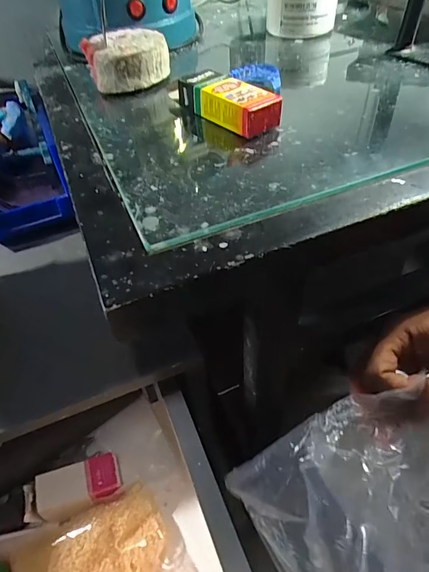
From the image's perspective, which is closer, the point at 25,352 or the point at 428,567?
the point at 428,567

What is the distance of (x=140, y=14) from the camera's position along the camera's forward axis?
455mm

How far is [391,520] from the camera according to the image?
0.257 m

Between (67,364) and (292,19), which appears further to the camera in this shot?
(292,19)

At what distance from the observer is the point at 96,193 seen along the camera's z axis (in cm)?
28.7

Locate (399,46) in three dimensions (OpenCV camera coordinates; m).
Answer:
(0.205, -0.266, 0.422)

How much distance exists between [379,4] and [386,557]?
564mm

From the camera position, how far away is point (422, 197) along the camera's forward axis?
10.12 inches

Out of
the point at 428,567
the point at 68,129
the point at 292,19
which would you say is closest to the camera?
the point at 428,567

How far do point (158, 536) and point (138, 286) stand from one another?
0.336 m

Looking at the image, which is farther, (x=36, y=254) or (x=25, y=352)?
(x=36, y=254)

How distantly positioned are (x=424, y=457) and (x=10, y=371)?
1.243 feet

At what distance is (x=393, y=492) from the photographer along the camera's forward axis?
26.1 centimetres

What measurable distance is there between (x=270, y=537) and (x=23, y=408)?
0.824 ft

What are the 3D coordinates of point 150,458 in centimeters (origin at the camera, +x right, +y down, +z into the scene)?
(-8.1, 21.7, 47.9)

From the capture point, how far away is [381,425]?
280 millimetres

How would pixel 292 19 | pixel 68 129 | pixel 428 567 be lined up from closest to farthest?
1. pixel 428 567
2. pixel 68 129
3. pixel 292 19

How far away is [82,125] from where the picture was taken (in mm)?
369

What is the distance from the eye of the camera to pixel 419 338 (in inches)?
11.09

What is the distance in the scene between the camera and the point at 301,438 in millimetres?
287

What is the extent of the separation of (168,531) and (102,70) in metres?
0.510

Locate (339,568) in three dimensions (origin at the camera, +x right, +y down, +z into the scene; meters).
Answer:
(0.083, 0.189, 0.254)

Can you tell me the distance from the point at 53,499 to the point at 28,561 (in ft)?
0.217
